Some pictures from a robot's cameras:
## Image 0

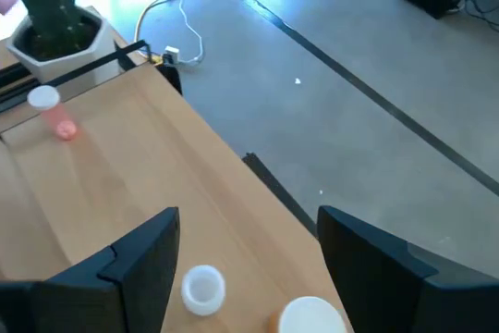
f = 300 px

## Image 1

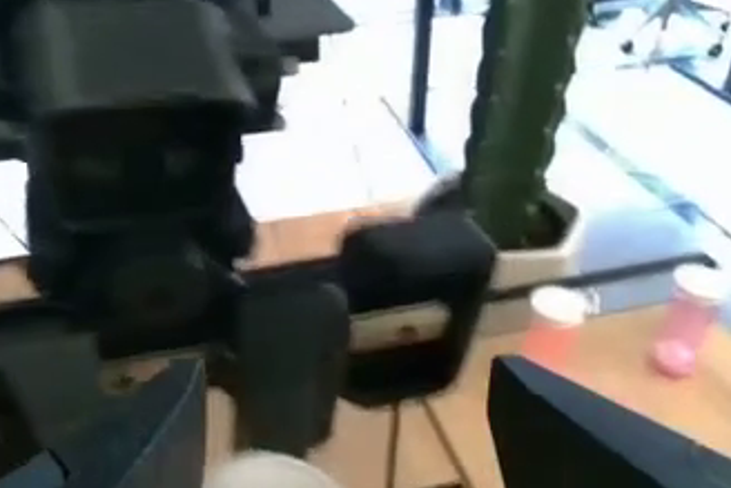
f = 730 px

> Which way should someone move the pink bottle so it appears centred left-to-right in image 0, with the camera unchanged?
right
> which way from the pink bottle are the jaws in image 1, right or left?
left
